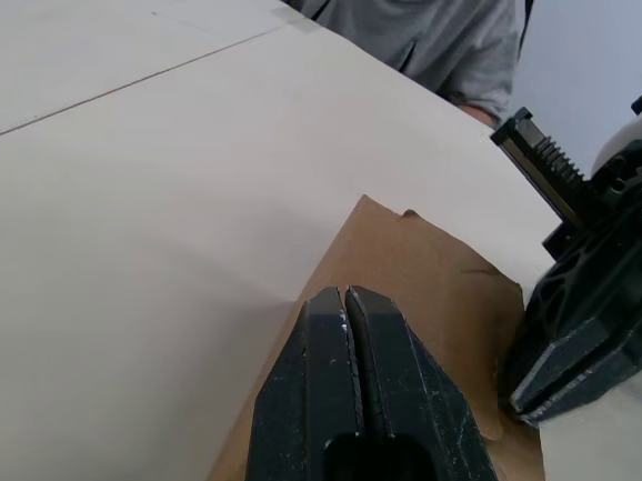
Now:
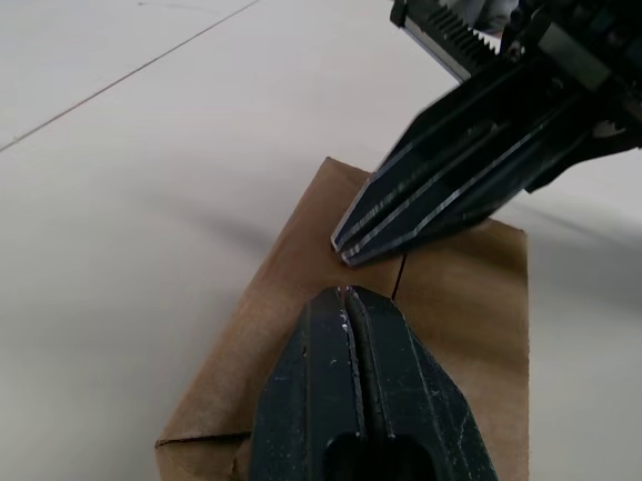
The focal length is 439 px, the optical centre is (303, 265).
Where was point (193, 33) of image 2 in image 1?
[198, 55]
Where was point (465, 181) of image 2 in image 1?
moved
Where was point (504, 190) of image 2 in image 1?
moved
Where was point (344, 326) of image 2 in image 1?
on the gripper
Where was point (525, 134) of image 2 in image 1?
moved
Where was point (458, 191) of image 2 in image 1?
moved
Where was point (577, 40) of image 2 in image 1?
moved
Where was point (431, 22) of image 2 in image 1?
moved
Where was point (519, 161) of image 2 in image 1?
moved
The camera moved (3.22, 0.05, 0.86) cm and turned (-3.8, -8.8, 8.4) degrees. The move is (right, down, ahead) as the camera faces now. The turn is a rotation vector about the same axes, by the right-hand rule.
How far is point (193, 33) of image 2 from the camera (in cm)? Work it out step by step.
In image 1: (198, 55)
Lens distortion: small
Without the rotation = (198, 55) rotated by (3.8, 8.8, -8.4) degrees = (233, 38)
Shift in x = 233 - 193 = 40 px
Pixels from centre = 233 - 303 = -70 px
Depth = (focal length * move right - pixels from centre * move ahead) / shift = (439 * 3.22 - (-70) * 0.86) / 40 = (1413.58 - (-60.2)) / 40 = 1473.78 / 40 = 36.8 cm
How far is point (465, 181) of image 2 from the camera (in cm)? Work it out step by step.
In image 1: it moved, so can't triangulate
Depth ≈ 11.0 cm
